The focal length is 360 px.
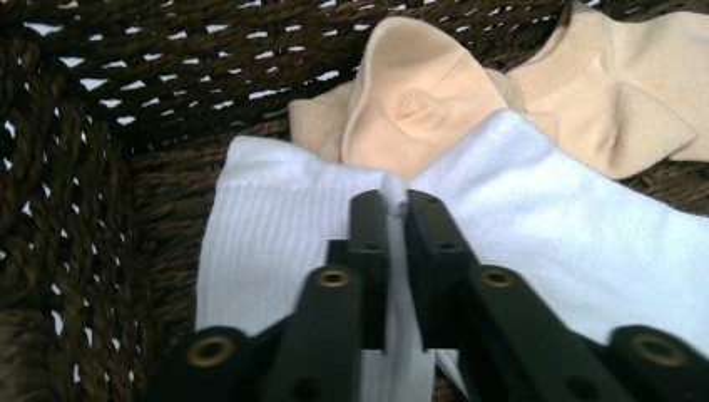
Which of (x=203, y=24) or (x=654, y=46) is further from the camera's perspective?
(x=654, y=46)

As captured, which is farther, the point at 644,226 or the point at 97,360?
the point at 644,226

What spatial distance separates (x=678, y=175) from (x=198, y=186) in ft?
0.686

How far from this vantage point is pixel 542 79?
170mm

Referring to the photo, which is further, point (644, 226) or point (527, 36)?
point (527, 36)

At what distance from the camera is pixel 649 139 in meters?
0.152

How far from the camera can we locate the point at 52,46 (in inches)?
4.58

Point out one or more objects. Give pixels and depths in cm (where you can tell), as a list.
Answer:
- woven basket (74,191): 10.9 cm
- white ribbed sock (276,226)

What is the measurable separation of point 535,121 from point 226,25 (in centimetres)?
12.9

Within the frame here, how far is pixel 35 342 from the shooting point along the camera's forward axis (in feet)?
0.261

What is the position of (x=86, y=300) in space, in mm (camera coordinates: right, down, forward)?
(-74, 27, 99)

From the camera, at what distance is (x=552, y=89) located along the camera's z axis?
0.169m

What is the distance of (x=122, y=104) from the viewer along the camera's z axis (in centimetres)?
14.5

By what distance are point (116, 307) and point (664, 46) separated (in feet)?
0.823

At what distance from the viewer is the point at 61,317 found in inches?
3.47

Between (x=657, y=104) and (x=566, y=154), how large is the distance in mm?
76

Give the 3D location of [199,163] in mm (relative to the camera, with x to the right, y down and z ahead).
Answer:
(-69, -17, 161)

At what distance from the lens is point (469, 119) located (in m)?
0.148
